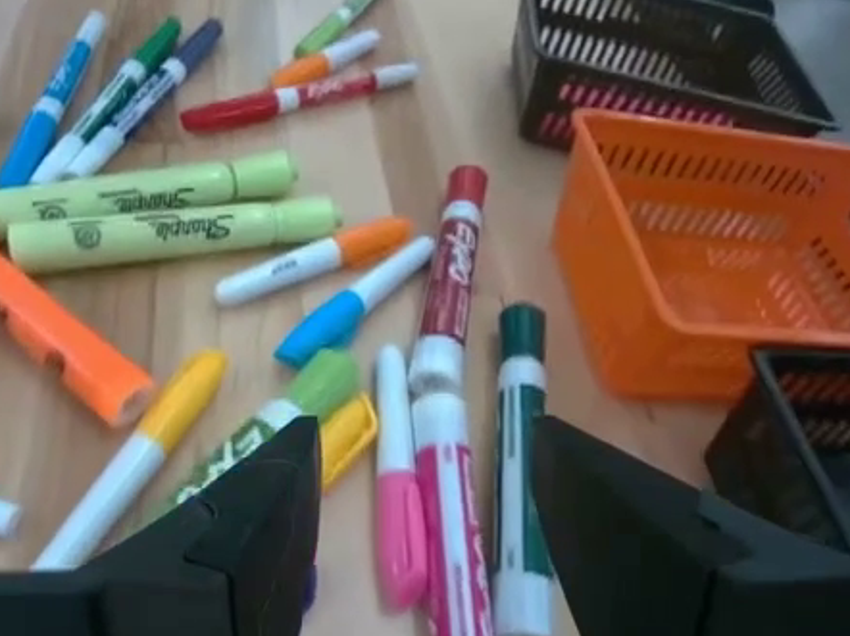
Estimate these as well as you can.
From the hand's current position, the red-capped marker at 450,269 is to the right.
To be in line with the yellow-green highlighters at 164,235, the fingertips should slide 3.3 inches left.
The depth of the red-capped marker at 450,269 is 9.4 inches.
Depth-wise, along the approach, the yellow-green highlighters at 164,235 lies in front of the fingers by 5.0 inches.
In the end effector frame, the vertical misalignment between the approach axis and the yellow-green highlighters at 164,235 is 0.3 inches up.
